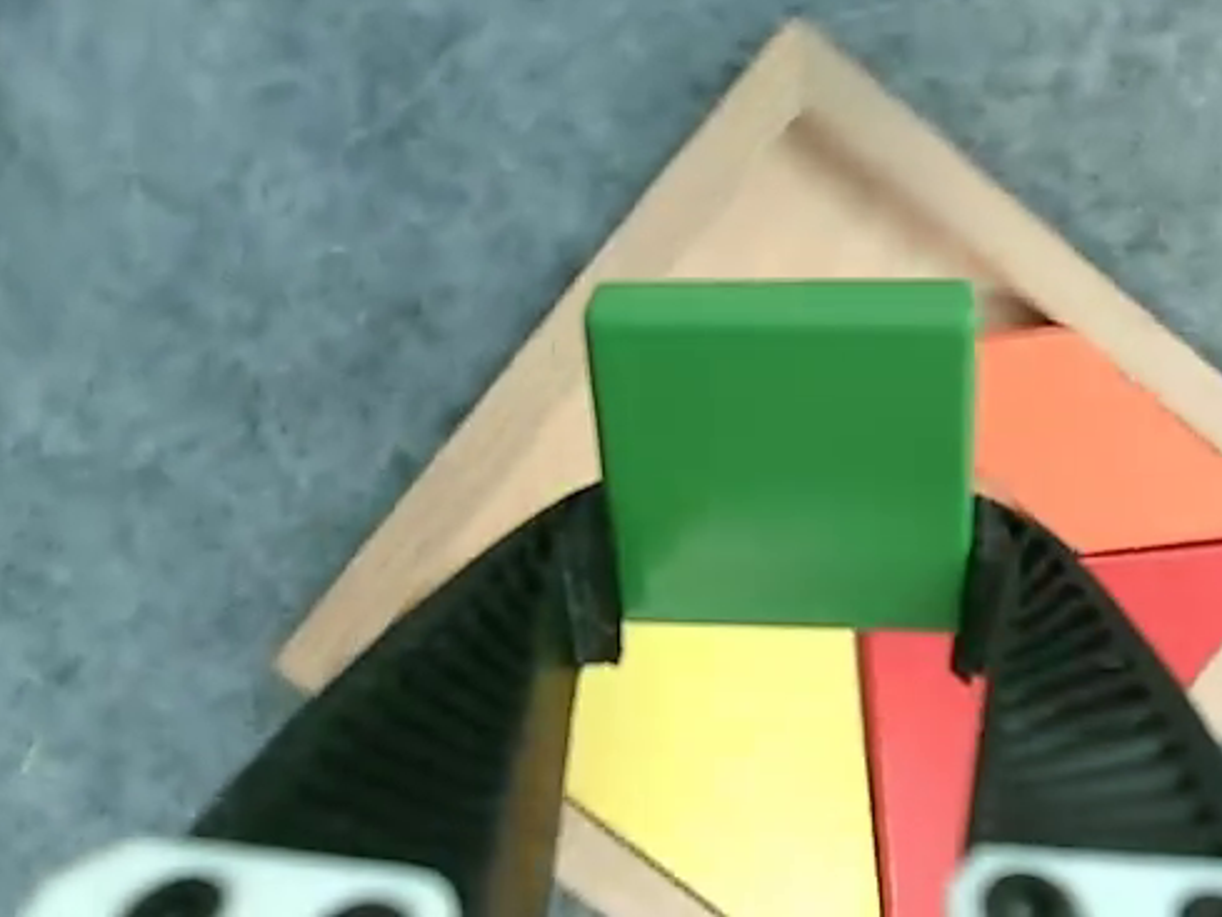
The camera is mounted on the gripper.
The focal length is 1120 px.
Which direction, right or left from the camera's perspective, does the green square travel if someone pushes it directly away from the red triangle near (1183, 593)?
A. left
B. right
A. left
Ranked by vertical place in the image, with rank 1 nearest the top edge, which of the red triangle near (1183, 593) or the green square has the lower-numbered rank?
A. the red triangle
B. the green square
B. the green square
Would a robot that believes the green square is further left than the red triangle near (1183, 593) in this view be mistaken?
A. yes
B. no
B. no
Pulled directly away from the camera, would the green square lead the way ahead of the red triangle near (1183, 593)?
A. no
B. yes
A. no
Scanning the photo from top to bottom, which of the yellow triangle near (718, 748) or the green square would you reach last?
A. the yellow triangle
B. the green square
A. the yellow triangle
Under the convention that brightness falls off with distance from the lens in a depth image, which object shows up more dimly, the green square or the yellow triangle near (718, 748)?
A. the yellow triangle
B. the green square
A. the yellow triangle
